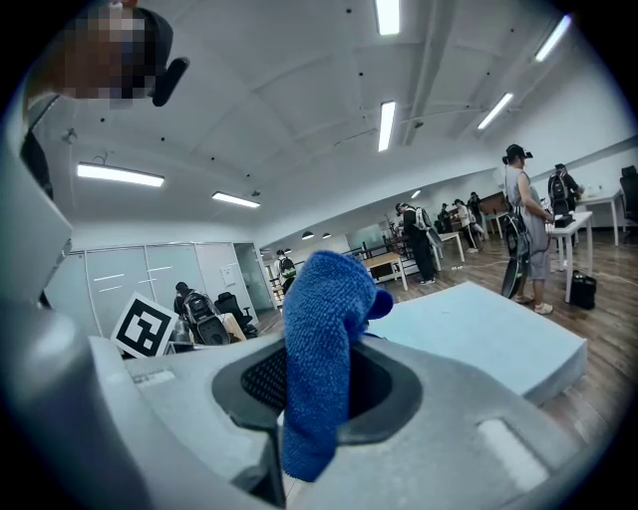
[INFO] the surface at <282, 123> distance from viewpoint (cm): 210
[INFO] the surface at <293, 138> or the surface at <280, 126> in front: surface at <280, 126>
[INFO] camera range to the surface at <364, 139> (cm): 292
